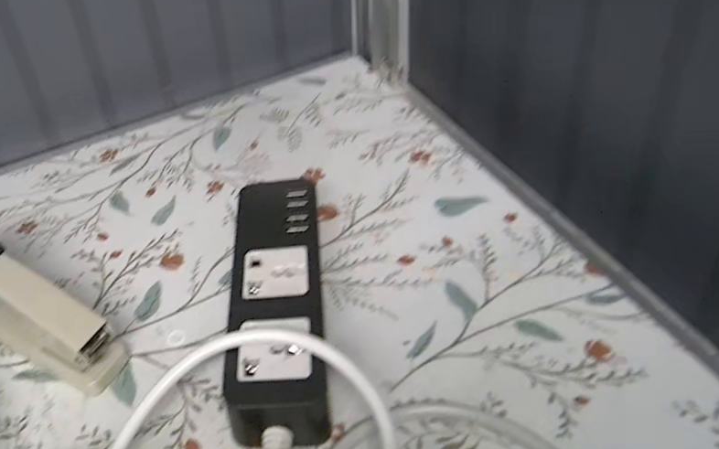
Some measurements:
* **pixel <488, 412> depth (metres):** 0.30
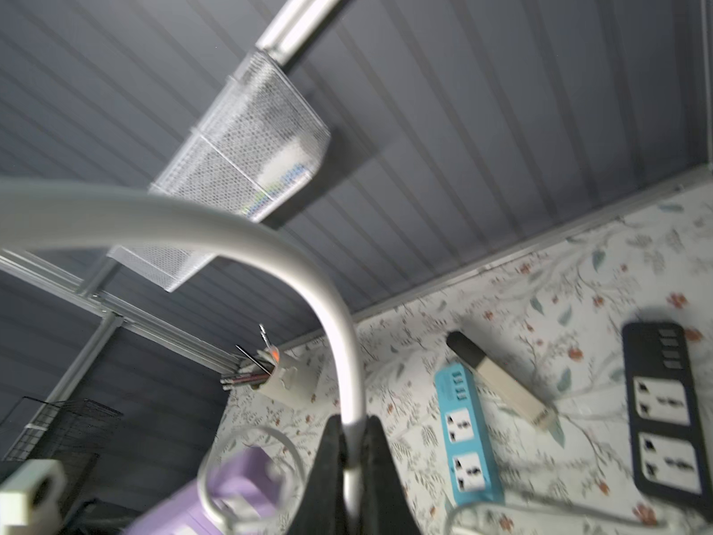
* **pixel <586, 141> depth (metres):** 0.40
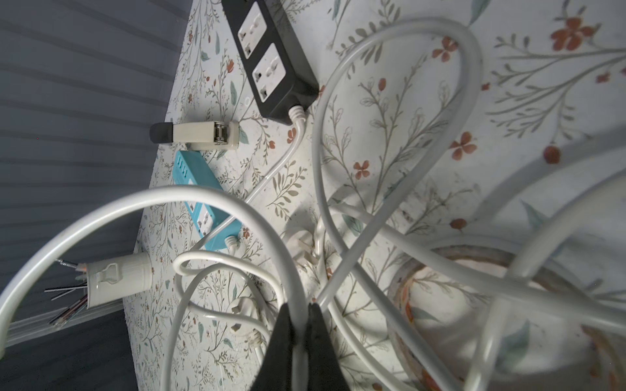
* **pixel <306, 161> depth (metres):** 0.21
